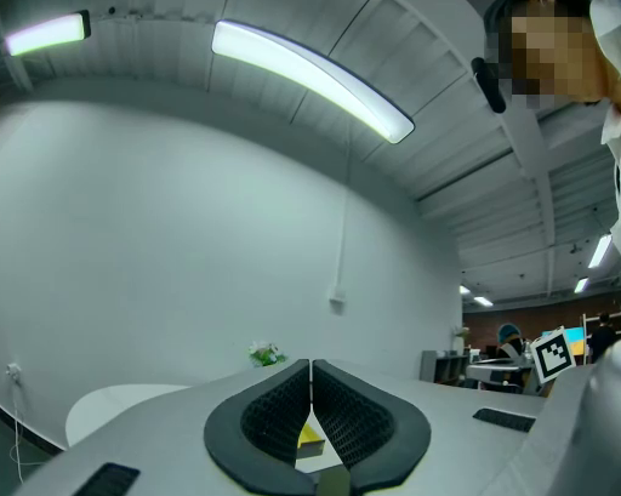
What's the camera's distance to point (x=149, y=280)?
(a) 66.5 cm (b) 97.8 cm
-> a
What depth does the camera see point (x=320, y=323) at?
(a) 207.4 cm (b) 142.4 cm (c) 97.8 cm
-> c
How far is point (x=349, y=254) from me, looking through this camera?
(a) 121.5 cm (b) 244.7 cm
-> a
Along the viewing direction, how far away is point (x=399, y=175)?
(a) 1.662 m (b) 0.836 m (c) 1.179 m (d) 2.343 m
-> a
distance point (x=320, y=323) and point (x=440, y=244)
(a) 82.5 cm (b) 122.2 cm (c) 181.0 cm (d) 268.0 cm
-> c
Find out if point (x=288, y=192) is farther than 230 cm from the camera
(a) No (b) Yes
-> a
